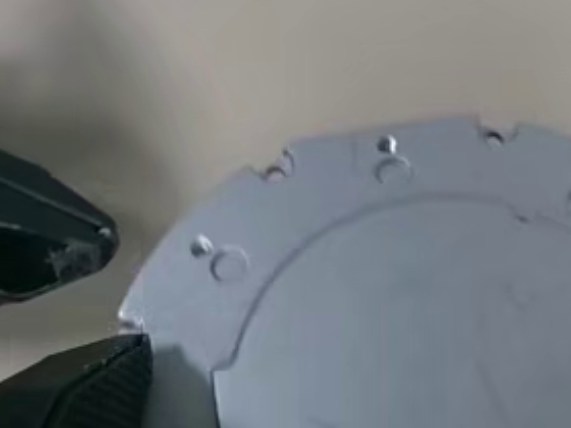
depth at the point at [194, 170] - 7.2 in.
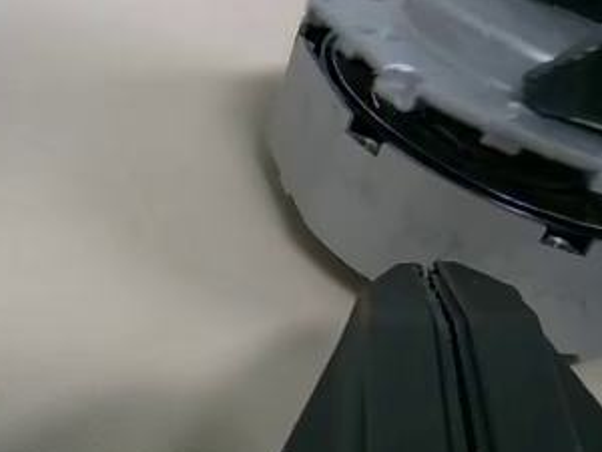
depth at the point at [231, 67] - 7.6 in.
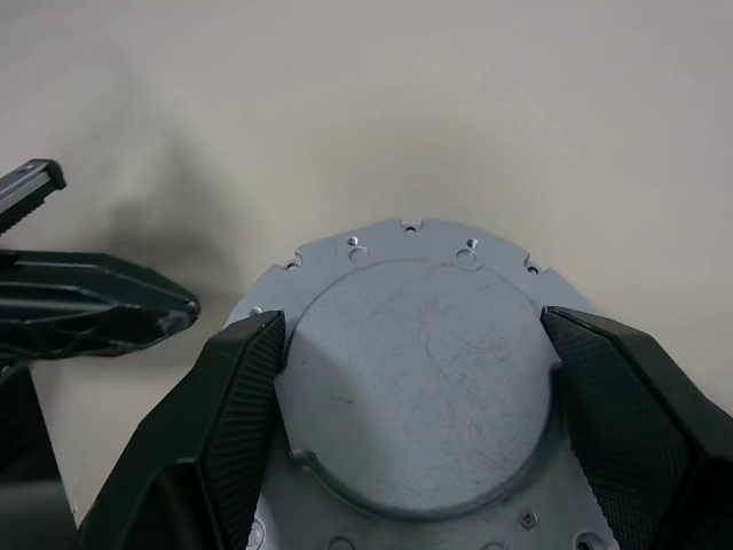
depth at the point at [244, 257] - 6.9 in.
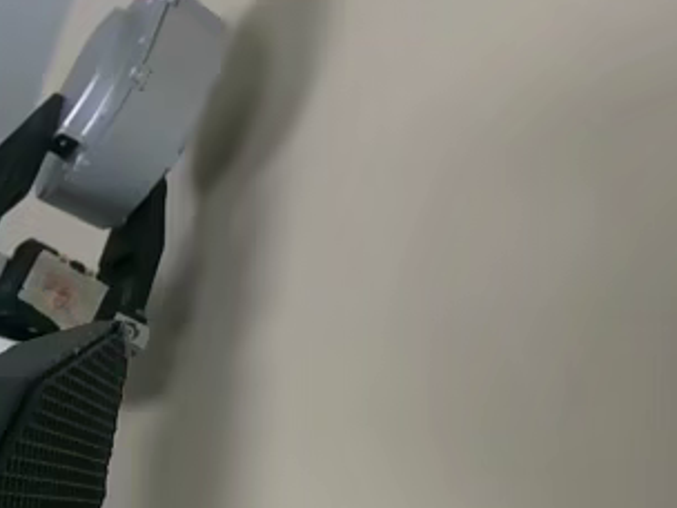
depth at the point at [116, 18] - 12.8 in.
